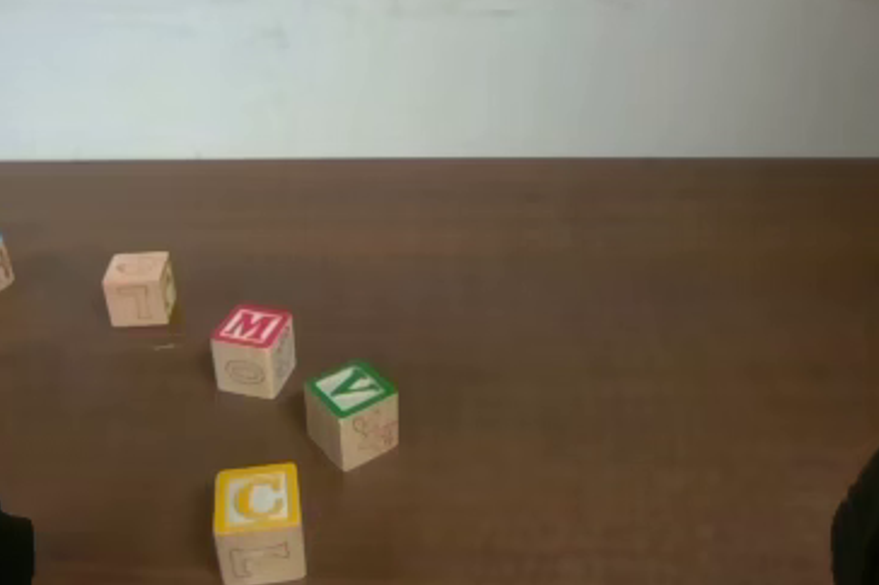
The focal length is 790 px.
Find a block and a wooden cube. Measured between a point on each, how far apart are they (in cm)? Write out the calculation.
Block: pixel (257, 339), depth ≈ 36.8 cm
Wooden cube: pixel (262, 554), depth ≈ 28.2 cm
Gap in the image plane ≈ 6.9 cm
Depth gap = 36.8 − 28.2 = 8.6 cm
Distance = √(gap in the image plane² + depth gap²) = √(6.9² + 8.6²) = 11.0 cm
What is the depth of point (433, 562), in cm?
29.6
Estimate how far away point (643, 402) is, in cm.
37.4
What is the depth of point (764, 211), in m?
0.547
